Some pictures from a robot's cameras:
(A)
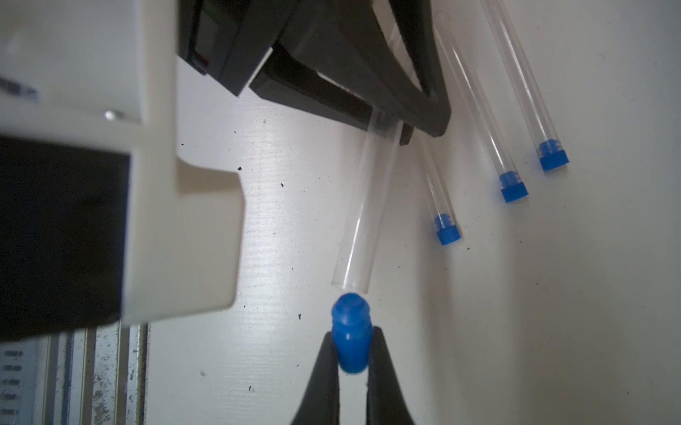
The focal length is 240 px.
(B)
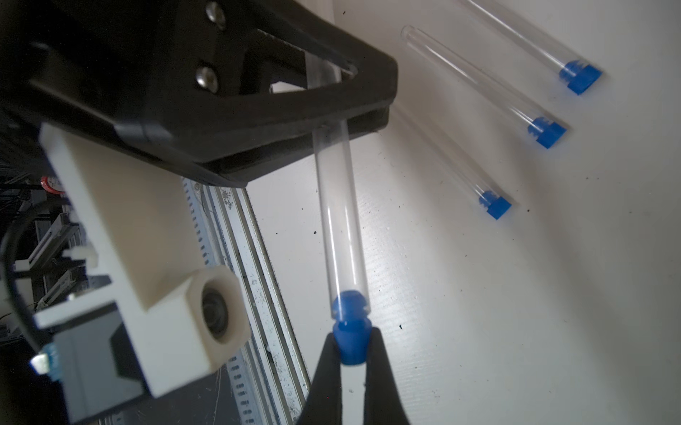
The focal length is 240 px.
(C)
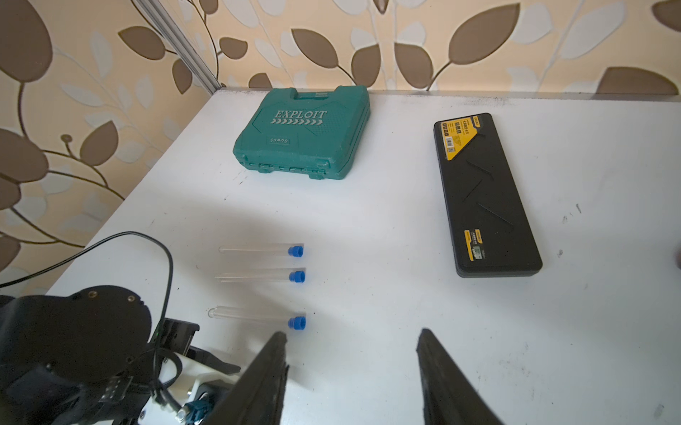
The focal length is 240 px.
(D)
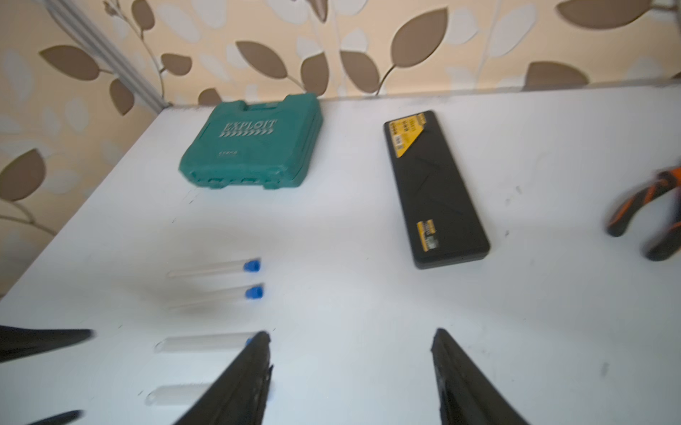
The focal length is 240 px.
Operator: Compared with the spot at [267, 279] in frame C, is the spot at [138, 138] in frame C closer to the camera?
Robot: No.
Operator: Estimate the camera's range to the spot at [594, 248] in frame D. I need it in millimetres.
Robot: 269mm.
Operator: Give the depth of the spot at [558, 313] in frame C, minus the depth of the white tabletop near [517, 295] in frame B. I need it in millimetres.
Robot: 72mm.
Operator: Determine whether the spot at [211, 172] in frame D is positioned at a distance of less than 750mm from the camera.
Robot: Yes.
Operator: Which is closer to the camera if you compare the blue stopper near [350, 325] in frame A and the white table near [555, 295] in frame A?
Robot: The blue stopper.
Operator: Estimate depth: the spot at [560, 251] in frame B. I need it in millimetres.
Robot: 175mm.
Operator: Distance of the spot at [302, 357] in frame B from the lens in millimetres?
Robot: 284mm.
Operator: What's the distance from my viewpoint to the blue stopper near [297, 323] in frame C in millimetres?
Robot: 338mm.
